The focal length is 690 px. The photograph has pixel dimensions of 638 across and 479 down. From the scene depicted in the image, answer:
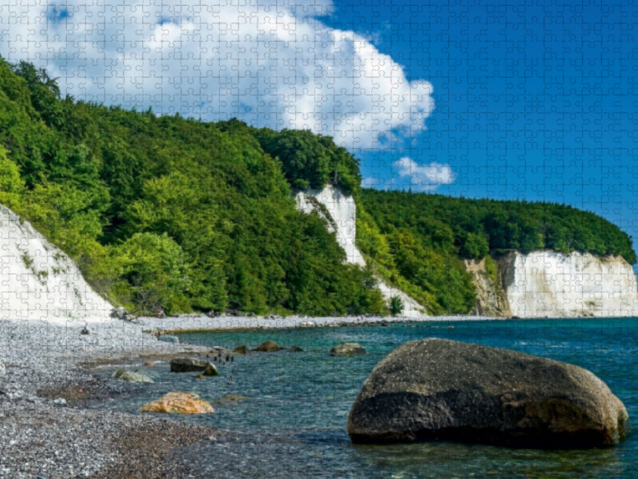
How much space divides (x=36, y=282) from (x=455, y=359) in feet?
97.5

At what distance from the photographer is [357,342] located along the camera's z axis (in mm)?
42900

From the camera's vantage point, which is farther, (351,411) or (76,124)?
(76,124)

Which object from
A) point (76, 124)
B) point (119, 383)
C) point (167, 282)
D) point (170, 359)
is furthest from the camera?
point (76, 124)

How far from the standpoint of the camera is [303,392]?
18.3m

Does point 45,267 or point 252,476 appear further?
point 45,267

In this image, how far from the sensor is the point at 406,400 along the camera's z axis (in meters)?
11.6

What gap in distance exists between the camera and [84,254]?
46567mm

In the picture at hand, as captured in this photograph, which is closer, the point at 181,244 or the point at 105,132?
the point at 181,244

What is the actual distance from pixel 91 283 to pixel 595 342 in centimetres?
3388

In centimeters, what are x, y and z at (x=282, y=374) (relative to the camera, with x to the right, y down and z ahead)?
(-120, 441, 2249)

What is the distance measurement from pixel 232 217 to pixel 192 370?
54131 mm

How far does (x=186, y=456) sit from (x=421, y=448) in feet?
12.2

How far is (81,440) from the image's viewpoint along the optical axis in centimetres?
1044

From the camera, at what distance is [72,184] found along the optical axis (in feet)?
197

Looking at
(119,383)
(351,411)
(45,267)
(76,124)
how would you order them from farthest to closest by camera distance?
(76,124)
(45,267)
(119,383)
(351,411)

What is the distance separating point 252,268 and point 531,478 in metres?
63.0

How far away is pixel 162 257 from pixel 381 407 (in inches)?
1860

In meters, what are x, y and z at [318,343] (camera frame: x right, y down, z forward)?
(-0.05, 5.77, 37.89)

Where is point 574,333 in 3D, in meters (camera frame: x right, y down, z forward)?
(22.30, 8.19, 59.87)

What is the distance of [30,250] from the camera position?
124 feet

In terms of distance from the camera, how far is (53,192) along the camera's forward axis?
52.9m

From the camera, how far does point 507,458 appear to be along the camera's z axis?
34.5ft
